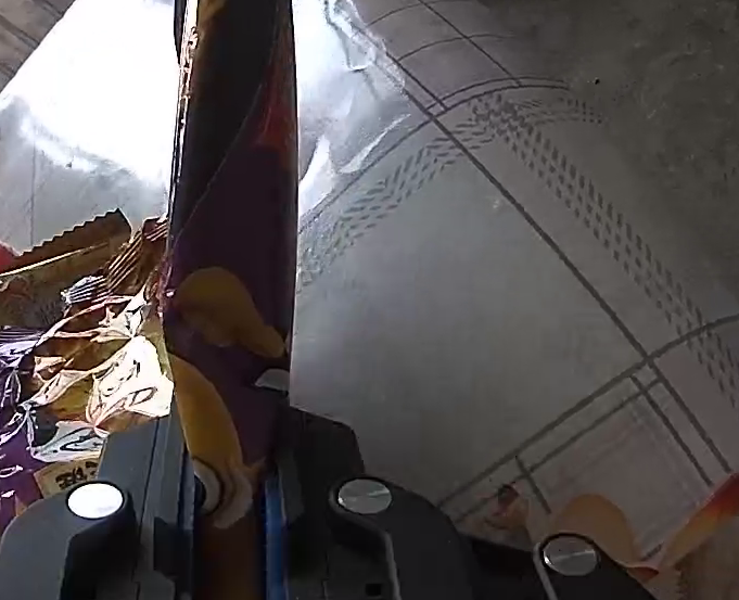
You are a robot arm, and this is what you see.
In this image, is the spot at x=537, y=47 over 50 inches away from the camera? no
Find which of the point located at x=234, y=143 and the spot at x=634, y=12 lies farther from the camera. spot at x=634, y=12
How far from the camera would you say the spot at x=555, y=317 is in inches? 5.8
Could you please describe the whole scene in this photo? A dark gripper holds a shiny package with purple, yellow and dark areas upright between its jaws. To the left is a pile of crinkled, shiny wrappers, with a bright, glossy plastic-like sheet behind it. The surface below is grey with dark lines and dashed patterns, and part of a colourful orange and yellow item shows at the lower right.
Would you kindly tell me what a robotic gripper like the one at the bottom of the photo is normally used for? It is normally used for grasping, holding and moving objects.
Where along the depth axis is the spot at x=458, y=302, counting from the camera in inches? 6.3
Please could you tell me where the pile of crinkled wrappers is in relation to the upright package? Next to it, on its left
